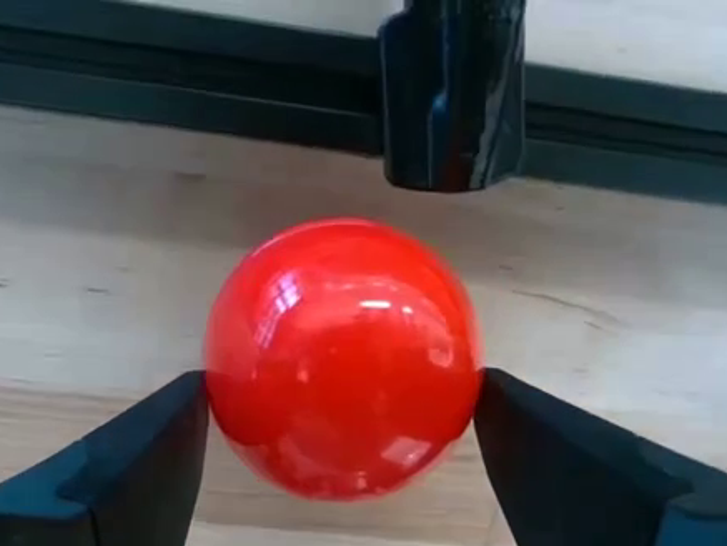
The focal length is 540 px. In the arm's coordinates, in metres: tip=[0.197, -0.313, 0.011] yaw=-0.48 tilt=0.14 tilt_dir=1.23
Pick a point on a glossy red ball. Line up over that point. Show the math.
Glossy red ball: at (343, 357)
Where the gripper would land: (346, 394)
Error right in the picture ≈ -0.002 m
Error up in the picture ≈ 0.014 m
Picture right, in the arm's axes = (cos(yaw), sin(yaw)) = (cos(-0.48), sin(-0.48)) = (0.887, -0.462)
Picture up, in the arm's axes = (-sin(yaw), cos(yaw)) = (0.462, 0.887)
Move = error right × picture right + error up × picture up = -0.002 × (0.887, -0.462) + 0.014 × (0.462, 0.887) = (0.005, 0.013) m
Target = tip + move = (0.197, -0.313) + (0.005, 0.013) = (0.202, -0.300) m
Length of the move = √(0.005² + 0.013²) = 0.014 m
Lined up before moving (within 0.02 m)? 0.014 < 0.02, so yes
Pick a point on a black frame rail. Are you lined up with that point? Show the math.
Black frame rail: at (170, 84)
Where the gripper would land: (346, 394)
Error right in the picture ≈ -0.033 m
Error up in the picture ≈ 0.059 m
Picture right, in the arm's axes = (cos(yaw), sin(yaw)) = (cos(-0.48), sin(-0.48)) = (0.887, -0.462)
Picture up, in the arm's axes = (-sin(yaw), cos(yaw)) = (0.462, 0.887)
Move = error right × picture right + error up × picture up = -0.033 × (0.887, -0.462) + 0.059 × (0.462, 0.887) = (-0.002, 0.068) m
Target = tip + move = (0.197, -0.313) + (-0.002, 0.068) = (0.195, -0.245) m
Length of the move = √((-0.002)² + 0.068²) = 0.068 m
Lined up (within 0.02 m)? 0.068 ≥ 0.02, so no
